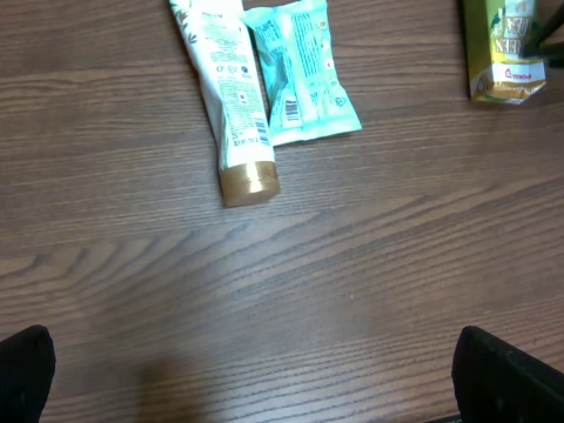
Pixel 112,108 and pixel 437,32: distance? Report lengths in cm.
33.3 cm
Pixel 384,118 and pixel 557,81: distance? Report lengths in cm.
19.8 cm
Pixel 532,131 and pixel 373,315: distance? Report lengths in cm.
25.5 cm
Distance of pixel 373,315 from the lens? Report lengths in cm.
36.3 cm
So how far away from us is pixel 499,42 in this picture? Report lengths in cm.
36.4 cm
